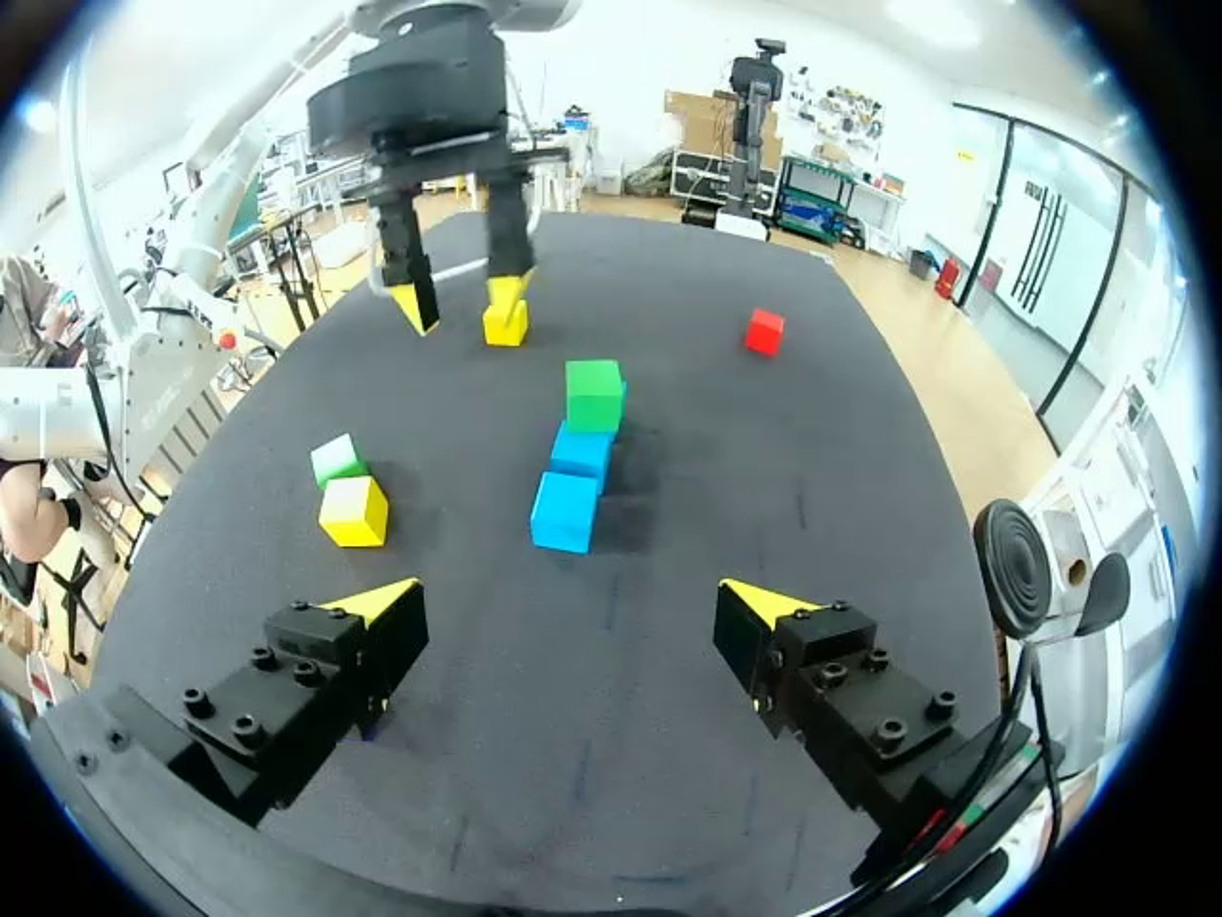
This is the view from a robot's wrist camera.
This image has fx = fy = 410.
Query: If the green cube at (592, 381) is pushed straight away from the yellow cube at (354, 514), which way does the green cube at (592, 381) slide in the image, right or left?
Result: right
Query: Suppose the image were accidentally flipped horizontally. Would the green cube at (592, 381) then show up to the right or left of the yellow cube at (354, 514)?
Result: left
